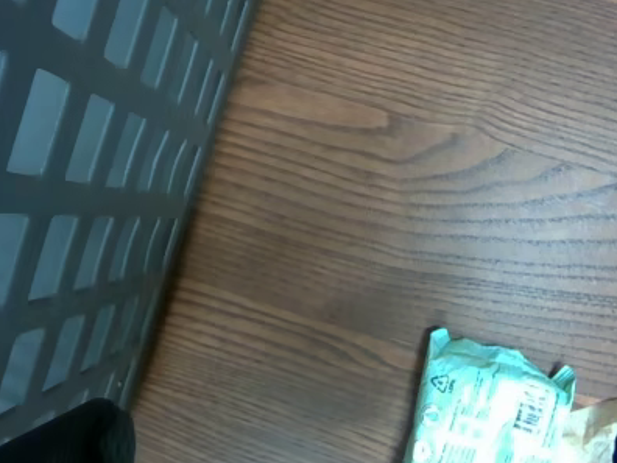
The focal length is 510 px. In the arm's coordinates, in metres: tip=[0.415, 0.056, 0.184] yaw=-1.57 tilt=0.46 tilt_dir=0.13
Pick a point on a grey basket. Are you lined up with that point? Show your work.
Grey basket: pixel (50, 70)
Where the gripper would land: (386, 311)
Gap right in the picture ≈ -0.081 m
Gap up in the picture ≈ 0.078 m
Picture right, in the arm's axes = (cos(yaw), sin(yaw)) = (cos(-1.57), sin(-1.57)) = (0.001, -1.000)
Picture up, in the arm's axes = (-sin(yaw), cos(yaw)) = (1.000, 0.001)
Move = gap right × picture right + gap up × picture up = -0.081 × (0.001, -1.000) + 0.078 × (1.000, 0.001) = (0.078, 0.081) m
Goal = tip + move = (0.415, 0.056) + (0.078, 0.081) = (0.493, 0.137) m
Length of the move = √(0.078² + 0.081²) = 0.112 m
Lined up (within 0.02 m)? 0.112 ≥ 0.02, so no
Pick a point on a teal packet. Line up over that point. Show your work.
Teal packet: pixel (494, 406)
Where the gripper would land: (386, 311)
Gap right in the picture ≈ 0.056 m
Gap up in the picture ≈ -0.044 m
Picture right, in the arm's axes = (cos(yaw), sin(yaw)) = (cos(-1.57), sin(-1.57)) = (0.001, -1.000)
Picture up, in the arm's axes = (-sin(yaw), cos(yaw)) = (1.000, 0.001)
Move = gap right × picture right + gap up × picture up = 0.056 × (0.001, -1.000) + (-0.044) × (1.000, 0.001) = (-0.044, -0.056) m
Goal = tip + move = (0.415, 0.056) + (-0.044, -0.056) = (0.371, 0.000) m
Length of the move = √((-0.044)² + (-0.056)²) = 0.071 m
Lined up already (within 0.02 m)? 0.071 ≥ 0.02, so no
